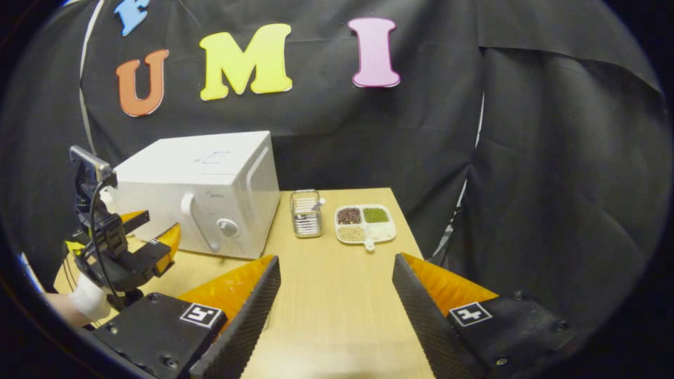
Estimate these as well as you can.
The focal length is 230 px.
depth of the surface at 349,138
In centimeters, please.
around 81.0 cm

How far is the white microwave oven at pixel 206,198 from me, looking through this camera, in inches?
around 15.3 in

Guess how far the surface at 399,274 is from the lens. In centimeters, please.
around 13.3 cm

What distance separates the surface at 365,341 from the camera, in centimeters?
around 33.1 cm

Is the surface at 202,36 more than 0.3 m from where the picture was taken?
yes

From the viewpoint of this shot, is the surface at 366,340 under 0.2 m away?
no

